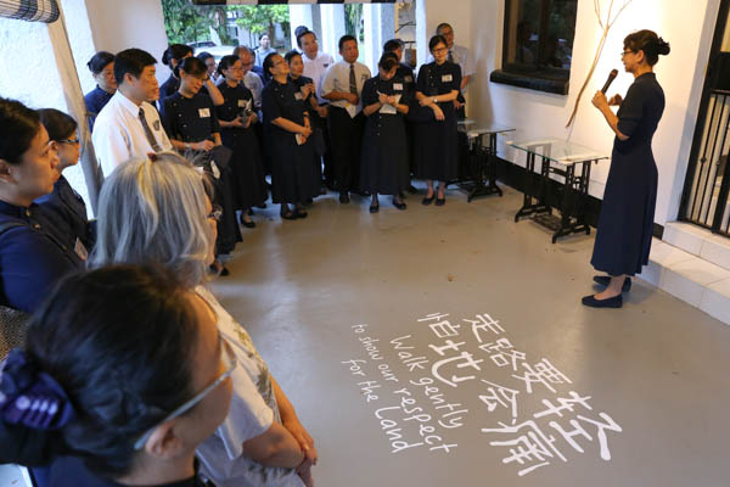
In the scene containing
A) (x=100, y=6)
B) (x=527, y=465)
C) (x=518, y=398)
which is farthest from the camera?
(x=100, y=6)

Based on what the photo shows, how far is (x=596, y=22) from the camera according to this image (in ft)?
12.3

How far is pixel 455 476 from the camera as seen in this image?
1.86m

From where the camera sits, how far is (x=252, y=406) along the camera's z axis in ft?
3.13

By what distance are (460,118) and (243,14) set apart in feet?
20.6

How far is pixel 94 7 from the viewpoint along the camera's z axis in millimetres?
3857

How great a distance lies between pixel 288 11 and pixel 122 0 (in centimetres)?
702

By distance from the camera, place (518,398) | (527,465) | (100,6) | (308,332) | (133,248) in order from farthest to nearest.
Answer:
(100,6)
(308,332)
(518,398)
(527,465)
(133,248)

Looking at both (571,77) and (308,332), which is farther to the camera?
(571,77)

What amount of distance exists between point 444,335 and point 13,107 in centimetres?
216

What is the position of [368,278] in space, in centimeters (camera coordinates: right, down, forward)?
(2, 24, 341)

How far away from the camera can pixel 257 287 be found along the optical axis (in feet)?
11.0

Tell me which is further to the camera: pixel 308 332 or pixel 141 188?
pixel 308 332

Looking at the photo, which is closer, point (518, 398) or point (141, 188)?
point (141, 188)

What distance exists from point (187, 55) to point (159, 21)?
0.93m

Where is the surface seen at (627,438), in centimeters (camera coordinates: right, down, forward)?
(105, 78, 200)

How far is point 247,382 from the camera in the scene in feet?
3.19

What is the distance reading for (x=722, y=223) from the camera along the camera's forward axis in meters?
3.10

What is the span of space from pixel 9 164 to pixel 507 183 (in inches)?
183

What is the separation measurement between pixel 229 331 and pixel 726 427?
209 cm

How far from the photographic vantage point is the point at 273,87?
4098mm

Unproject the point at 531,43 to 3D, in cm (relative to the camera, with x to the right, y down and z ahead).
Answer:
(157, -189, 473)

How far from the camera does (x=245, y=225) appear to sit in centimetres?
444
